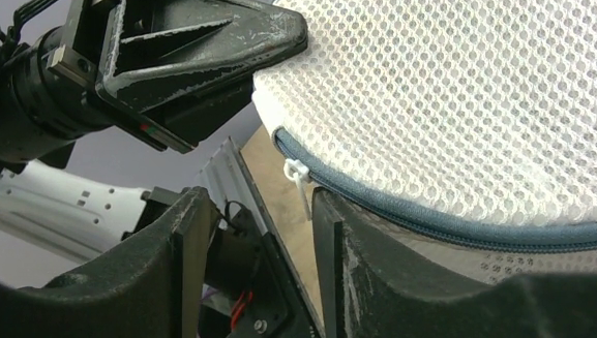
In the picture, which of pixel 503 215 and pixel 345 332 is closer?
pixel 345 332

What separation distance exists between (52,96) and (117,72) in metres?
0.064

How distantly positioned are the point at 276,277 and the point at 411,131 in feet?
1.234

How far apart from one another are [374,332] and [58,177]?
1.540ft

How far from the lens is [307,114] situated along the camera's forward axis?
14.4 cm

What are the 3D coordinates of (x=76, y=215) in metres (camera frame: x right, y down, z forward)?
(-0.227, 0.048, 0.443)

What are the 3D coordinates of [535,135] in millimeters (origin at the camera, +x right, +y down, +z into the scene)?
(67, -10, 131)

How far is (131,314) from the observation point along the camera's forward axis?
60 mm

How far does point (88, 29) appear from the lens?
0.192 metres

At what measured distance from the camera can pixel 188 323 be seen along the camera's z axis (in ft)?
0.333

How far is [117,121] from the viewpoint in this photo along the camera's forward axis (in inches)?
7.57

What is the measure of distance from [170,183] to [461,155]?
0.698m

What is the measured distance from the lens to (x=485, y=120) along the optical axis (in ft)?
0.448

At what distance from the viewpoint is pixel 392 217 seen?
127 millimetres

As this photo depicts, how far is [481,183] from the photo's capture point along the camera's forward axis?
4.90 inches

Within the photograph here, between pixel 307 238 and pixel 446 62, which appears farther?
pixel 307 238

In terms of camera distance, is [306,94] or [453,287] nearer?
[453,287]

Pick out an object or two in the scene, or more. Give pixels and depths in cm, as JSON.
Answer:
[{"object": "blue zipper", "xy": [480, 228], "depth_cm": 11.9}]
